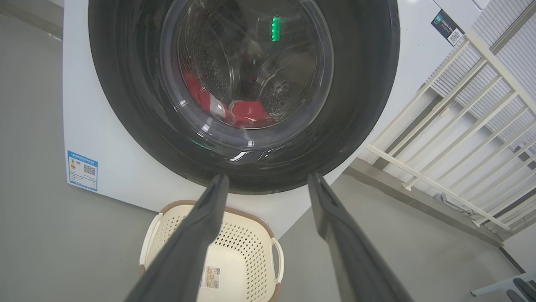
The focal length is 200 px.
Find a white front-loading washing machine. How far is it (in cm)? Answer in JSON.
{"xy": [239, 88], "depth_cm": 47.2}
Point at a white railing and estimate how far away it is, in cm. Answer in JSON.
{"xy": [480, 175], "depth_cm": 170.0}
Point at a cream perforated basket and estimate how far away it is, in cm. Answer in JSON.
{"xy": [246, 281], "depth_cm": 56.7}
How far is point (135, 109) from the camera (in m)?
0.368
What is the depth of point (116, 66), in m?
0.329
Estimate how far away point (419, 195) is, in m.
1.749
